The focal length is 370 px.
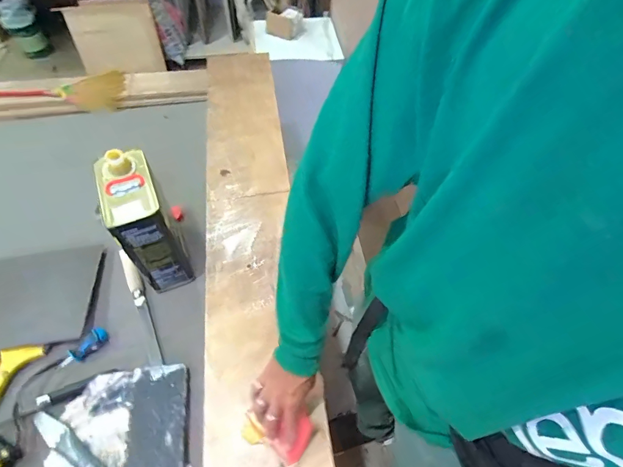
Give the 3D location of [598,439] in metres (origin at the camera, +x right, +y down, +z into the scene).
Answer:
(0.176, 0.127, 0.226)

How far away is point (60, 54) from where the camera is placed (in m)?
2.110

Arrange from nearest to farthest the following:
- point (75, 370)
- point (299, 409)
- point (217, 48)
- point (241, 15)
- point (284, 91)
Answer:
point (299, 409) < point (75, 370) < point (284, 91) < point (241, 15) < point (217, 48)

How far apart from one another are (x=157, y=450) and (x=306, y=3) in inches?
83.92

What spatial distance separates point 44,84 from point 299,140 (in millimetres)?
1306

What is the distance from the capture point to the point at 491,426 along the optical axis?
29.5cm

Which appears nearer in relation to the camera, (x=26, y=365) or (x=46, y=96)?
(x=26, y=365)

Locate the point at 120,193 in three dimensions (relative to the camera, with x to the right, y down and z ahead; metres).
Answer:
(-0.321, -0.067, 0.617)

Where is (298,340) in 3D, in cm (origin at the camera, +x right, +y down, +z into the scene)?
(-1.8, 15.0, 51.4)

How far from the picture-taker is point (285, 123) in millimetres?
1468

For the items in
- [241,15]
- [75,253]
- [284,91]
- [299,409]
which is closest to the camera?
[299,409]

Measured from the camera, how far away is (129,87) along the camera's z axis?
1859 millimetres

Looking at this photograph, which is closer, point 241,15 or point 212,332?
point 212,332

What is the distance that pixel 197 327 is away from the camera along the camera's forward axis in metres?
0.731

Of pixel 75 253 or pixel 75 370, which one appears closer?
pixel 75 370

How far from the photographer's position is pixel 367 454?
3.860 feet

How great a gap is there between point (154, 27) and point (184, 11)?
34.8 centimetres

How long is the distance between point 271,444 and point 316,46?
1.620 metres

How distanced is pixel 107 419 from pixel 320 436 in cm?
36.8

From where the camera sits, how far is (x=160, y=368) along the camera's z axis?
673mm

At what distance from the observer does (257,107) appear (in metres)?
1.073

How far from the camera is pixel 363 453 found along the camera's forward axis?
117.7 cm

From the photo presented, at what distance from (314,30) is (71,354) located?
1.571m
